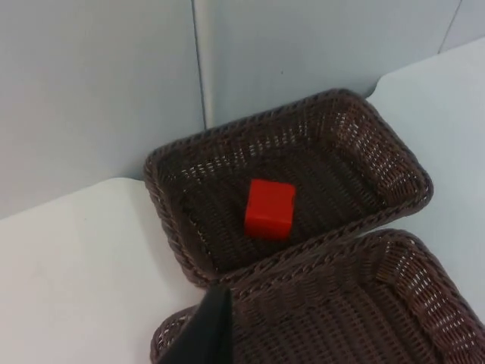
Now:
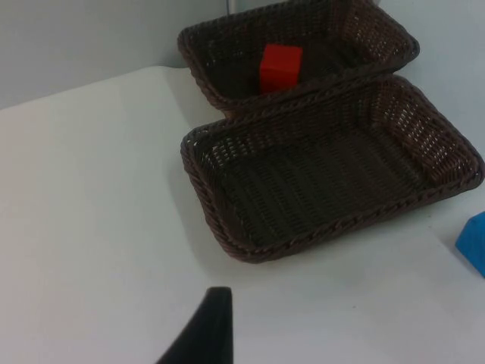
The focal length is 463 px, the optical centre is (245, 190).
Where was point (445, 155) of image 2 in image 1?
[466, 347]
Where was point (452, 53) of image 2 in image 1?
[462, 161]
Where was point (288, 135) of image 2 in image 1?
[280, 306]
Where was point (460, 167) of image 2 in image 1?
out of view
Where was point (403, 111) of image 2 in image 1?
[415, 277]
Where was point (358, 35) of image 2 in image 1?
[356, 145]
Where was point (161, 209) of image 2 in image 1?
out of view
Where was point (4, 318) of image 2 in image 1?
out of view
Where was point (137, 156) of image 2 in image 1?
[97, 325]
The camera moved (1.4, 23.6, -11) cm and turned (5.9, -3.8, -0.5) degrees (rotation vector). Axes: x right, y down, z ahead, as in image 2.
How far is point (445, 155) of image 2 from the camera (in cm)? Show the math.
Same point in image 1: (466, 347)
Lens distortion: small
Without the rotation = (466, 347) rotated by (-5.9, 3.8, 0.5) degrees = (514, 411)
Parallax in y = 411 - 155 = 256 px
Pixels from centre = 411 - 190 = 221 px
Depth = (focal length * move down - pixels from centre * move ahead) / parallax = (463 * 23.6 - 221 * (-11)) / 256 = (10926.8 - (-2431)) / 256 = 13357.8 / 256 = 52.2 cm
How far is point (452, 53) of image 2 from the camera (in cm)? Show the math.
Same point in image 1: (462, 161)
Lens distortion: small
Without the rotation = (462, 161) rotated by (-5.9, 3.8, 0.5) degrees = (501, 211)
Parallax in y = 211 - 53 = 158 px
Pixels from centre = 211 - 190 = 21 px
Depth = (focal length * move down - pixels from centre * move ahead) / parallax = (463 * 23.6 - 21 * (-11)) / 158 = (10926.8 - (-231)) / 158 = 11157.8 / 158 = 70.6 cm
